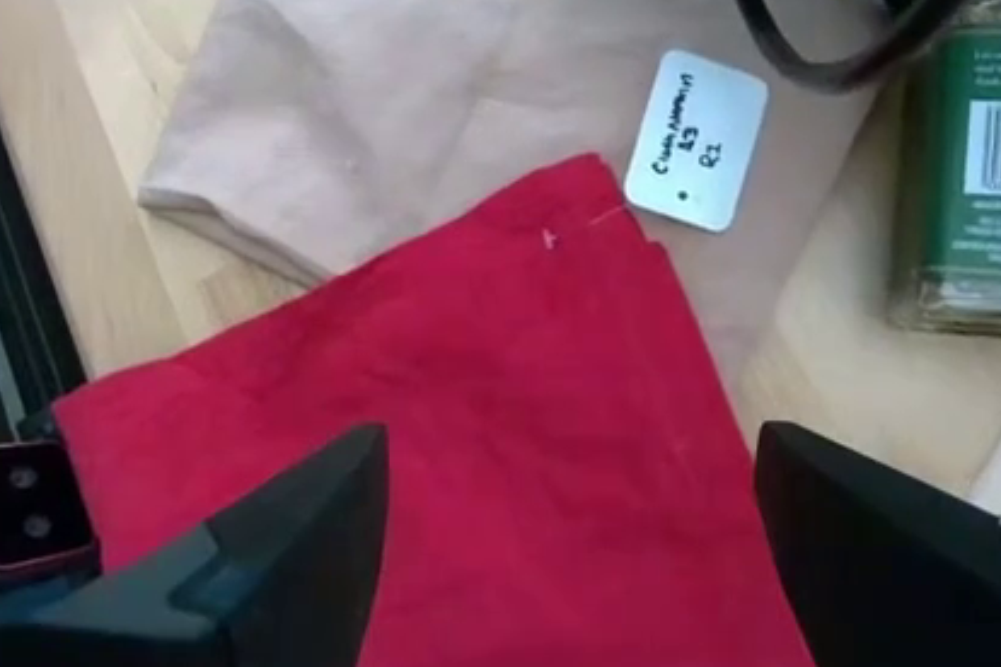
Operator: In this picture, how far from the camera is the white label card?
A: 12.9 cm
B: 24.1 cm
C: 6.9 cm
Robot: B
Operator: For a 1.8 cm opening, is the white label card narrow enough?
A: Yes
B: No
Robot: B
